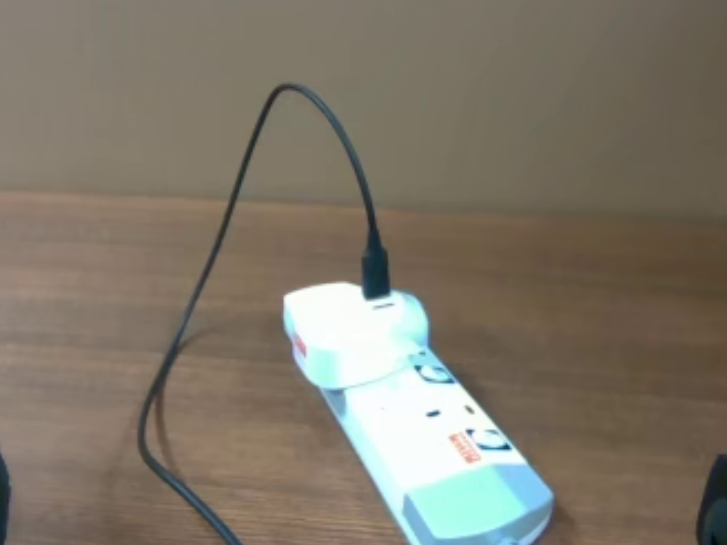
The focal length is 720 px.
The surface at (x=564, y=266) is at a depth of 54.5 cm.
Looking through the camera, the surface at (x=486, y=368) is about 43.0 cm away.
Straight-line distance, the surface at (x=564, y=266) to the surface at (x=89, y=419): 34.7 cm.
For the surface at (x=264, y=351) versus the surface at (x=89, y=419), closer to the camera is the surface at (x=89, y=419).
The camera sees the surface at (x=147, y=526) at a depth of 32.1 cm.
The estimated depth of the surface at (x=355, y=14) from the camera is 55.9 cm.
